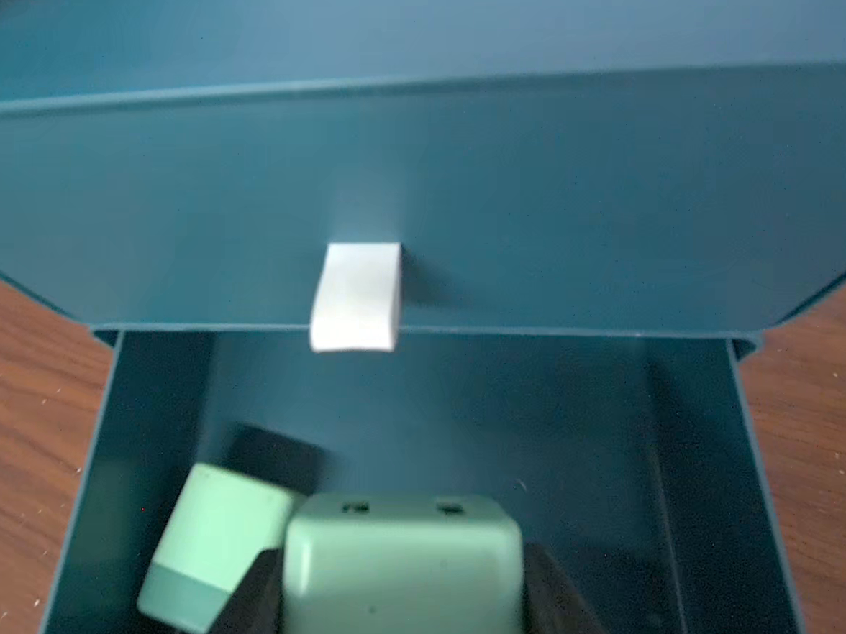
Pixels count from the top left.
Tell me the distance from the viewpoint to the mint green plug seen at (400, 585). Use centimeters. 8 cm from the camera.
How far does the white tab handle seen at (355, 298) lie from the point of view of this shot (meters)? Its depth is about 0.09 m.
